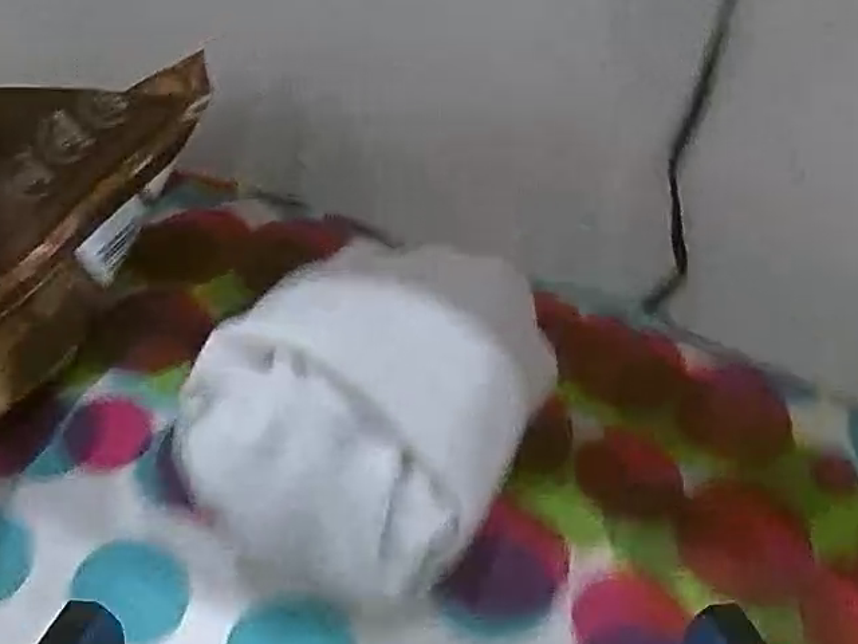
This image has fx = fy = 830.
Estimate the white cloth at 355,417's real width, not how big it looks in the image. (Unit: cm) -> 5.7 cm
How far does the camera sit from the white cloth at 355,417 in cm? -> 13.1 cm
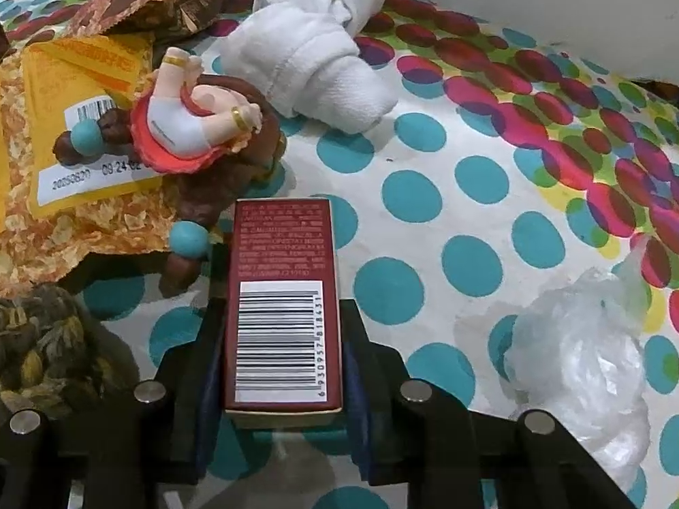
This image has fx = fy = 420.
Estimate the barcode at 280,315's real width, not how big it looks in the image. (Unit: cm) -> 2.1 cm
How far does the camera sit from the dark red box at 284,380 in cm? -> 9.1 cm
